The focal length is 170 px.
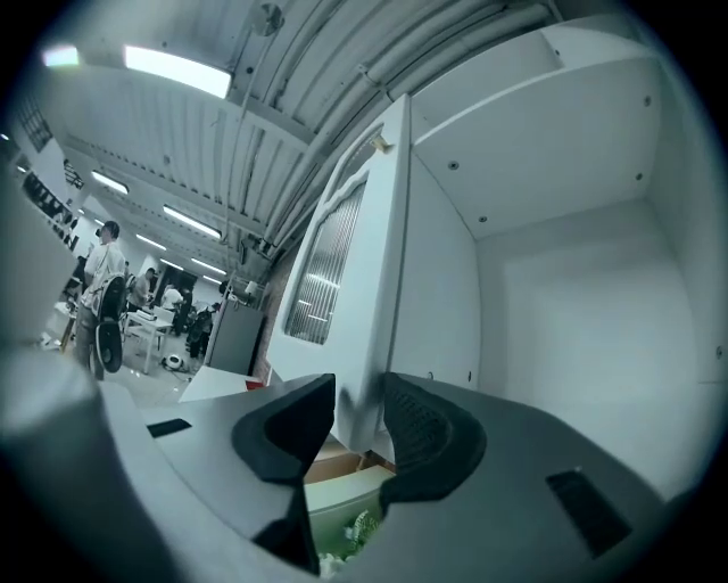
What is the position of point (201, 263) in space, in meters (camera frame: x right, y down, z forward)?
(-4.572, -0.670, 3.875)

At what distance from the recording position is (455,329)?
183mm

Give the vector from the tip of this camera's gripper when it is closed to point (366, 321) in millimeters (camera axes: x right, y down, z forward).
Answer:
(10, -31, 4)

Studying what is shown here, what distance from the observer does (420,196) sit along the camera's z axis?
17.4cm

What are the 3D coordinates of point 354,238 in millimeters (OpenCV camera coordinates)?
(-8, -49, 172)

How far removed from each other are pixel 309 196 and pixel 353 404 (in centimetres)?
171.2

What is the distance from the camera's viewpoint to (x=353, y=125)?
1096 millimetres

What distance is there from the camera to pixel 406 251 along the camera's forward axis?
13.6 centimetres

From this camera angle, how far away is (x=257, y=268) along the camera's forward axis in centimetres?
361.0

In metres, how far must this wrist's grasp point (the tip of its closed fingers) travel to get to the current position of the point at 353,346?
0.014

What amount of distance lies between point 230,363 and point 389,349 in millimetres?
2443

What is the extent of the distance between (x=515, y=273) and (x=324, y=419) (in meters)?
0.351

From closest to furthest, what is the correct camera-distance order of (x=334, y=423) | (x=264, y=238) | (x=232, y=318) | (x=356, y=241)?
(x=334, y=423) → (x=356, y=241) → (x=232, y=318) → (x=264, y=238)

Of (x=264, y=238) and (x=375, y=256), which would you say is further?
(x=264, y=238)

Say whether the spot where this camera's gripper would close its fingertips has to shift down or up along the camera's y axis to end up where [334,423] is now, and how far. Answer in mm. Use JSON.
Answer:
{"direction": "down", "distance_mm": 43}

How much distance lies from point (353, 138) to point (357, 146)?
749 millimetres

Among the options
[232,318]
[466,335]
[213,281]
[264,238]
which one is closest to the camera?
[466,335]

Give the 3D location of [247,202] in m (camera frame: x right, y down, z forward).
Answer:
(-1.713, -1.273, 2.160)

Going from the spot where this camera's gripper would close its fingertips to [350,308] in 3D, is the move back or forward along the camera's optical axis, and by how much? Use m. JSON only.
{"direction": "forward", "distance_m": 0.024}

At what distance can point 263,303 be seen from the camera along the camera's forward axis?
2.580 metres

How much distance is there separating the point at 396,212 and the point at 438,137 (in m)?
0.149

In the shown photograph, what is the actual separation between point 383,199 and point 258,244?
3.641 metres

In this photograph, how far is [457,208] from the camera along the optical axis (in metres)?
0.267

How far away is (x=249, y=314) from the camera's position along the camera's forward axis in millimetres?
1970

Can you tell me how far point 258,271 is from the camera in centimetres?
377.6

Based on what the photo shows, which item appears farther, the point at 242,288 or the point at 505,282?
the point at 242,288

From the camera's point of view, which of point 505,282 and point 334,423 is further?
point 505,282
